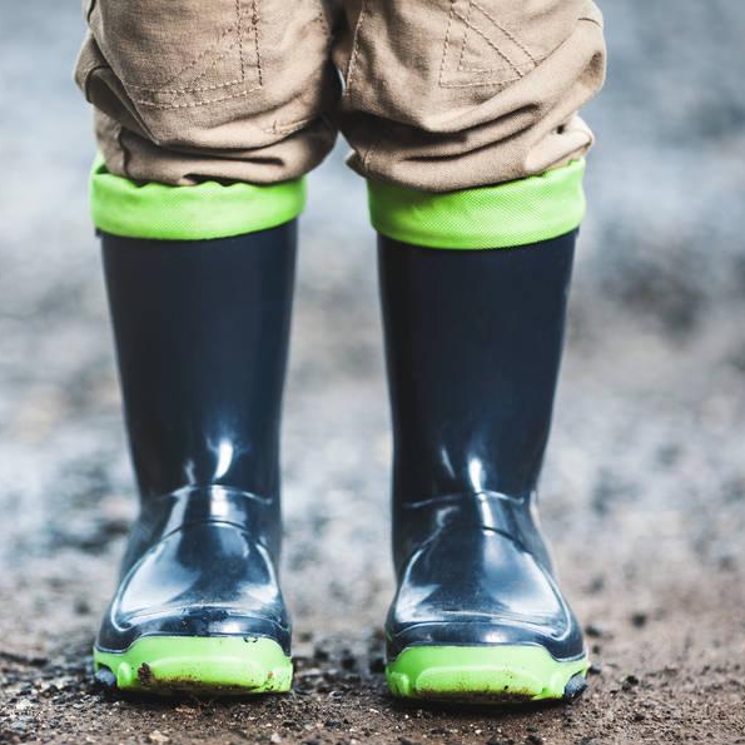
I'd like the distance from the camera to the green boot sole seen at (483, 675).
31.0 in
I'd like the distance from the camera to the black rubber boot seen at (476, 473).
33.3 in
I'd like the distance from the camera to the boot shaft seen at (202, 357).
33.4 in
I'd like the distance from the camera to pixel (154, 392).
33.8 in
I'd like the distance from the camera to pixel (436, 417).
33.3 in
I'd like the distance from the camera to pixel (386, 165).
31.5 in
